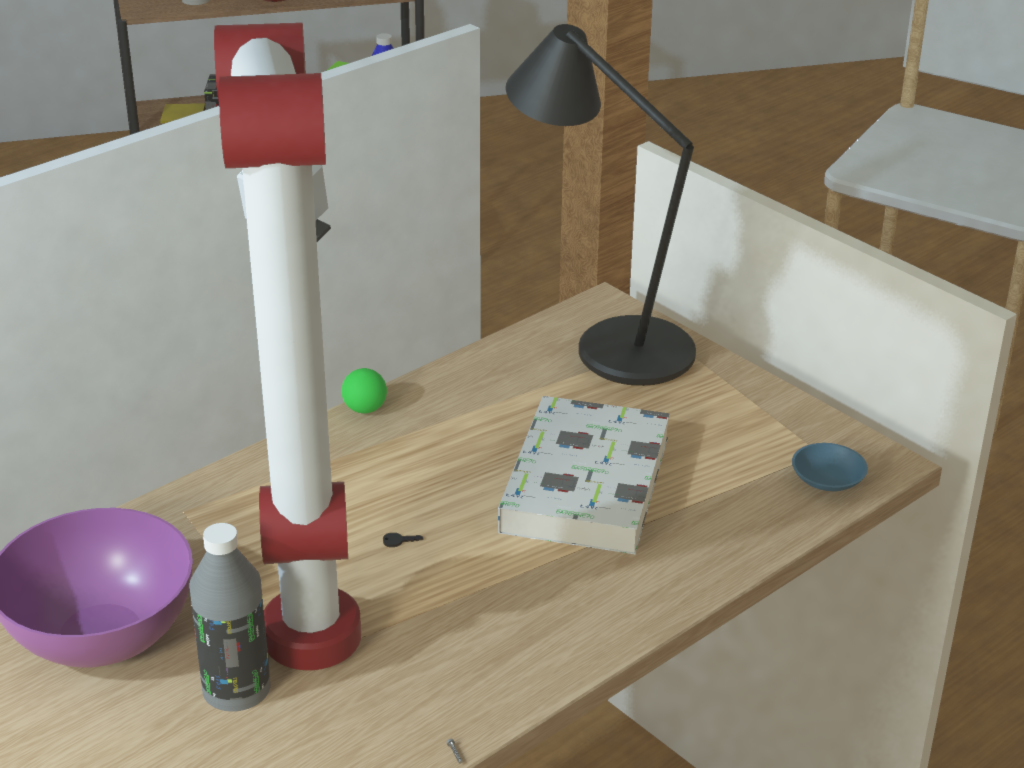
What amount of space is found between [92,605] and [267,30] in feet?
2.02

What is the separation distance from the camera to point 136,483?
90.59 inches

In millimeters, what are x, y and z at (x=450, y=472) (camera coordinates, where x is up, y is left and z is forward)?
(-100, 70, 1986)

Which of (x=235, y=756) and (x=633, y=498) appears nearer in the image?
(x=235, y=756)

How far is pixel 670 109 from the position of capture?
4727 mm

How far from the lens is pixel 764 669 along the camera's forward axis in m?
2.50

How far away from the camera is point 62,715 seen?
1.66 m

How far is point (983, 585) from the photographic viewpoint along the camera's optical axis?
10.136 ft

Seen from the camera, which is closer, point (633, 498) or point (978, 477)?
point (633, 498)

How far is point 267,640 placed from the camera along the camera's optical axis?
1.72 meters

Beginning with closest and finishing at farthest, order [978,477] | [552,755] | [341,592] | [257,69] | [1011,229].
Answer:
[257,69] → [341,592] → [978,477] → [552,755] → [1011,229]

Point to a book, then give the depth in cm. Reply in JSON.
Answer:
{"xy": [585, 475], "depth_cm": 192.5}

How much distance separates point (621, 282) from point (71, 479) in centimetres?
134.1

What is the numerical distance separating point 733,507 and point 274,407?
608 millimetres

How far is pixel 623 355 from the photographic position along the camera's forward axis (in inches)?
85.05

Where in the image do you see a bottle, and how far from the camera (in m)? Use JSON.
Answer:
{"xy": [229, 624], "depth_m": 1.608}

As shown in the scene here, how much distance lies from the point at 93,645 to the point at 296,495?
0.796ft

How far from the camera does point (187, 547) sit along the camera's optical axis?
1741mm

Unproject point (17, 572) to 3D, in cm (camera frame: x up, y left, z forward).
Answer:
(-18.9, 49.6, 175.4)
